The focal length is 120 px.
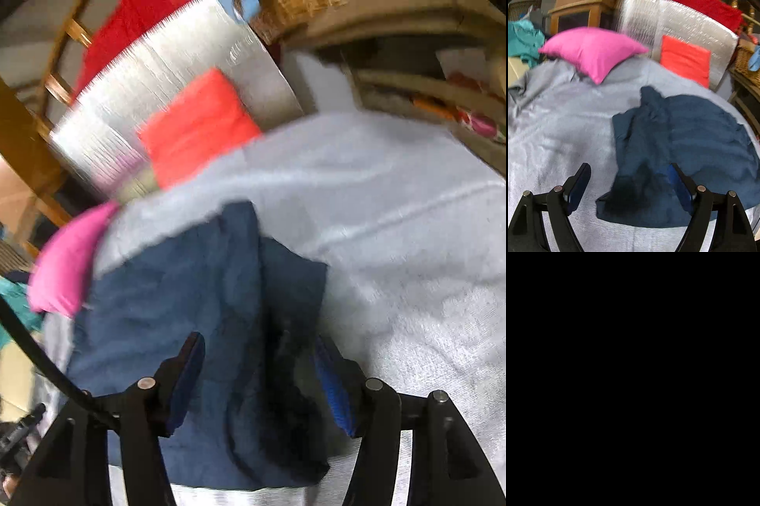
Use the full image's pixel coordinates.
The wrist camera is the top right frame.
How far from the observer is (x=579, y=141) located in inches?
8.84

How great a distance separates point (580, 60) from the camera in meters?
0.338

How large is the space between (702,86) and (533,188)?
90.5 cm

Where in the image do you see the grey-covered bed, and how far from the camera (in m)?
[547, 131], 0.226 m

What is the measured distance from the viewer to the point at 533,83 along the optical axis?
0.313 metres

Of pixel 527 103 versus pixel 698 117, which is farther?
pixel 527 103

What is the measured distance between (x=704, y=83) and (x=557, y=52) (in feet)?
2.879

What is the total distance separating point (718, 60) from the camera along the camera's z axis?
69.9 centimetres

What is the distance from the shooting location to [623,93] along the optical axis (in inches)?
15.14

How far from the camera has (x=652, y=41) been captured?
2.481 ft

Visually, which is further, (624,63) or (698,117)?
(624,63)

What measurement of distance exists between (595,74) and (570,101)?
0.122 metres

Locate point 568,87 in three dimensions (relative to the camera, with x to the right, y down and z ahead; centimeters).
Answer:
(-23.9, -14.6, 37.2)

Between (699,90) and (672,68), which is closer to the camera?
(699,90)

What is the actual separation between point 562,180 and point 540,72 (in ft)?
1.436

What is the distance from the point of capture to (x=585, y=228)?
12.0cm

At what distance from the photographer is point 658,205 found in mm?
118

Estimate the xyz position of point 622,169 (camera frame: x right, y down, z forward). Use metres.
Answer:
(-0.014, 0.055, 0.142)
